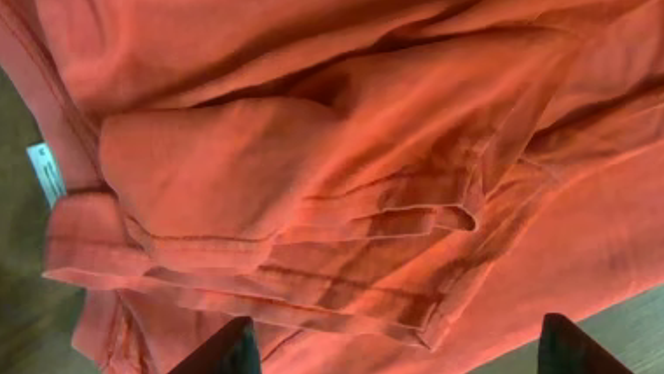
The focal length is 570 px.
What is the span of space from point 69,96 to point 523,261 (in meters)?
0.223

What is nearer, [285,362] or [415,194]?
[415,194]

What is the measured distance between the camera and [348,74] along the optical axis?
0.791ft

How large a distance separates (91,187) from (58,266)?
0.036 m

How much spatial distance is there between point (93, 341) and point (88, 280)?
3.2 centimetres

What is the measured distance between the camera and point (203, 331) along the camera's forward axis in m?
0.279

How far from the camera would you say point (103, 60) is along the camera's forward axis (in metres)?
0.258

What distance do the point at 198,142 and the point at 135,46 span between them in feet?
0.175

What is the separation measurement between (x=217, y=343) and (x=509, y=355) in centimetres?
24.2

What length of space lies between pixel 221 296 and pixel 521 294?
14.5 centimetres

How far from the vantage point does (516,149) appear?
0.829 ft

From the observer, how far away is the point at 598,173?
0.260m

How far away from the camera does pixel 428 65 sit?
24.2 centimetres

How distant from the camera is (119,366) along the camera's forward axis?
28.3cm

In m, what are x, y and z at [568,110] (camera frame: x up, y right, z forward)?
(0.036, 0.112, 0.255)

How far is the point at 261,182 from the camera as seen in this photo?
24.9 cm

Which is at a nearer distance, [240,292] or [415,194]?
[415,194]

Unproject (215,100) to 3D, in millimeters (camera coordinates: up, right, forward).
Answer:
(38, -50, 254)

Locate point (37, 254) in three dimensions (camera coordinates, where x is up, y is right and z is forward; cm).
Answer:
(-3.1, -13.8, 29.0)

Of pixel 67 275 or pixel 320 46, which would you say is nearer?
pixel 320 46

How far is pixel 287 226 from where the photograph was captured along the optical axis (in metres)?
0.266
